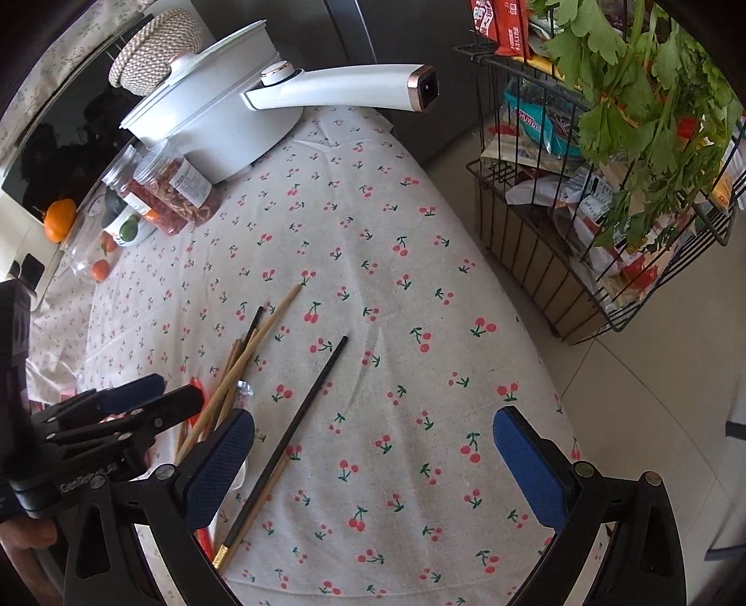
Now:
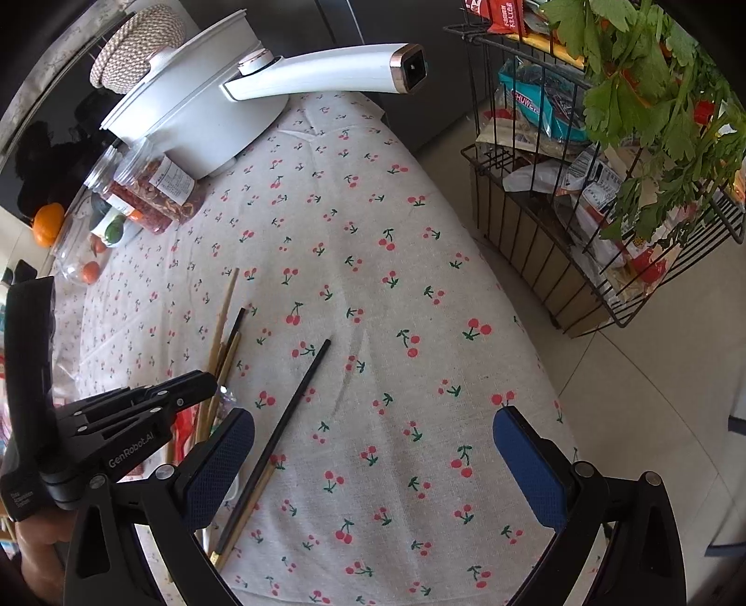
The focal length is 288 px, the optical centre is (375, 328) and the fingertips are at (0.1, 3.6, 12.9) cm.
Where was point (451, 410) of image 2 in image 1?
[460, 400]
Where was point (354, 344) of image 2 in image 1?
[369, 340]
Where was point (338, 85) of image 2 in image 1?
[357, 101]
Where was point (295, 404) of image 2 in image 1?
[313, 397]
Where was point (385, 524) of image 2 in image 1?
[398, 510]
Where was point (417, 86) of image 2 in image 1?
[430, 104]
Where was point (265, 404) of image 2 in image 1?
[282, 397]
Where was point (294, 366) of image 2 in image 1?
[312, 361]
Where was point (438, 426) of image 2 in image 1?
[448, 415]
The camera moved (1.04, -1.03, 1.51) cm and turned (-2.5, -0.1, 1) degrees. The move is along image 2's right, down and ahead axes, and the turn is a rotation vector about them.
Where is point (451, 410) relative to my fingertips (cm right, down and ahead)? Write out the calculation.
In image 1: (460, 400)
Lens distortion: small
Without the rotation = (460, 400) rotated by (2.5, 0.1, -1) degrees = (461, 385)
Shift in y = 385 - 410 = -25 px
Pixels from centre = 385 - 328 = 57 px
Depth = (focal length * move down - pixels from centre * move ahead) / shift = (288 * (-1.03) - 57 * 1.51) / (-25) = (-296.64 - 86.07) / (-25) = -382.71 / (-25) = 15.3 cm
Right of the camera ≈ 4.2 cm
Down from the camera ≈ 4.6 cm
From the fingertips = (right, down, depth) - fingertips = (4.2, 4.6, 15.3) - (0.1, 3.6, 12.9) = (4.1, 1.0, 2.4) cm
Between the fingers? no
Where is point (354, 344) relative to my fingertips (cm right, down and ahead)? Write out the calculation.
In image 1: (369, 340)
Lens distortion: small
Without the rotation = (369, 340) rotated by (2.5, 0.1, -1) degrees = (370, 328)
Shift in x = 370 - 354 = 16 px
Pixels from centre = 370 - 375 = -5 px
Depth = (focal length * move right - pixels from centre * move ahead) / shift = (288 * 1.04 - (-5) * 1.51) / 16 = (299.52 - (-7.55)) / 16 = 307.07 / 16 = 19.2 cm
Right of the camera = (x - centre x) * depth / focal length = (354 - 375) * 19.2 / 288 = -1.4 cm
Down from the camera = (y - centre y) * depth / focal length = (344 - 328) * 19.2 / 288 = 1.1 cm
From the fingertips = (right, down, depth) - fingertips = (-1.4, 1.1, 19.2) - (0.1, 3.6, 12.9) = (-1.5, -2.5, 6.3) cm
Between the fingers? no
